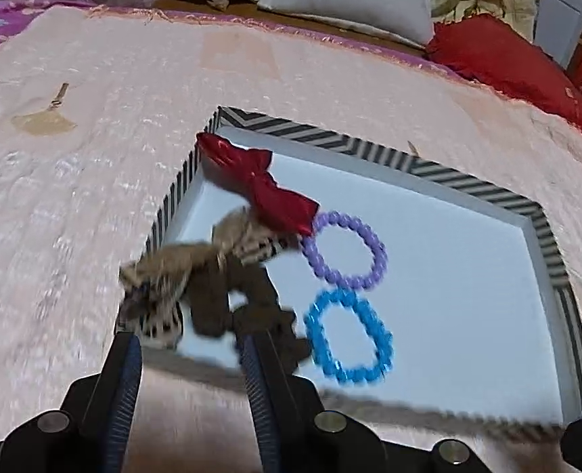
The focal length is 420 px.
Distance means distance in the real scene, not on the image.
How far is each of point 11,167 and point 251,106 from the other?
250mm

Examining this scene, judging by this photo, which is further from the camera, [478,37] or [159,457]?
[478,37]

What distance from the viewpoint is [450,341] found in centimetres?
27.7

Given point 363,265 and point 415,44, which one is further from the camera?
point 415,44

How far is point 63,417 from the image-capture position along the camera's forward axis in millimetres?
71

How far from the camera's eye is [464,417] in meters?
0.20

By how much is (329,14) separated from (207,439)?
2.792ft

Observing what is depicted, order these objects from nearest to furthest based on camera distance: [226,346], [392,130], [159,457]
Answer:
[159,457], [226,346], [392,130]

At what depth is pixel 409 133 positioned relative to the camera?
469 mm

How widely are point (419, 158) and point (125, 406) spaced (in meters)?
0.33

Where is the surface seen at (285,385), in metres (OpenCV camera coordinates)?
(0.000, 0.035, 0.093)

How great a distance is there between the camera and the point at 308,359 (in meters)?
0.24

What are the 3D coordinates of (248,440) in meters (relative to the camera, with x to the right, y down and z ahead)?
(-0.019, 0.108, 0.203)

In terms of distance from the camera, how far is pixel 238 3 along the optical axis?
0.80 m

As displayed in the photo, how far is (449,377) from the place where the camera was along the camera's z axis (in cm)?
25.7

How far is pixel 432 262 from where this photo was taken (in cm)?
32.4

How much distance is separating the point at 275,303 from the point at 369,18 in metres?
0.79

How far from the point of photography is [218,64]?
0.48 meters

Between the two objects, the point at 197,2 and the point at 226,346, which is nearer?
the point at 226,346

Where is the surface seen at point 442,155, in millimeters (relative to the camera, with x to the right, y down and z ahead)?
(180, -91, 456)

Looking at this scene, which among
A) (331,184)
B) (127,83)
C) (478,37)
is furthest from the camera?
(478,37)

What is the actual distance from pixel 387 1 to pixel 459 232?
0.69 metres

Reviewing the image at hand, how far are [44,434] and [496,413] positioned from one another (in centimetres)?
27.9
